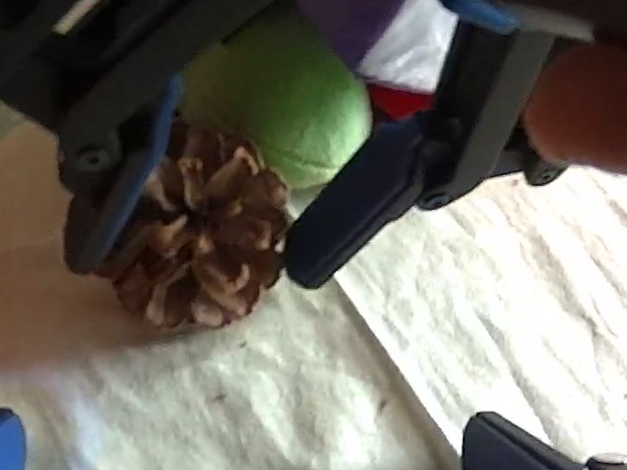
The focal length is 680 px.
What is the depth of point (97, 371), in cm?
17.3
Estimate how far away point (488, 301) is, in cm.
18.9
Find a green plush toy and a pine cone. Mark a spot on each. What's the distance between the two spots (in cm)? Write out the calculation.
Green plush toy: pixel (274, 85), depth ≈ 17.7 cm
Pine cone: pixel (197, 255), depth ≈ 16.2 cm
Offset in the image plane ≈ 4.9 cm
Depth offset = 17.7 - 16.2 = 1.5 cm
Straight-line distance = √(offset in the image plane² + depth offset²) = √(4.9² + 1.5²) = 5.1 cm
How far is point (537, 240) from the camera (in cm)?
20.5
